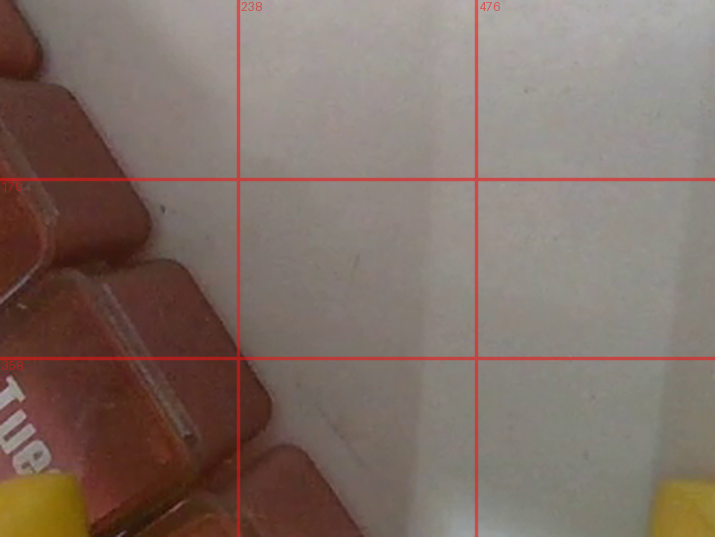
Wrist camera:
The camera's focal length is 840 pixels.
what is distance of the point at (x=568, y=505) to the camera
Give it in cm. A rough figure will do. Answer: 10
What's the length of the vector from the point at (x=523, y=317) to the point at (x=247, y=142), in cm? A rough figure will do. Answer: 4
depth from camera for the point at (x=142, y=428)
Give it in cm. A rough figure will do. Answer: 9
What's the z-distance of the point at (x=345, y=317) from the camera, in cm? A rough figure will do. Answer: 10
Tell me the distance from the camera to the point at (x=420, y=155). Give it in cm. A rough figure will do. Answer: 10
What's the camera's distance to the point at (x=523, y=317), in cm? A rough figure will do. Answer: 10
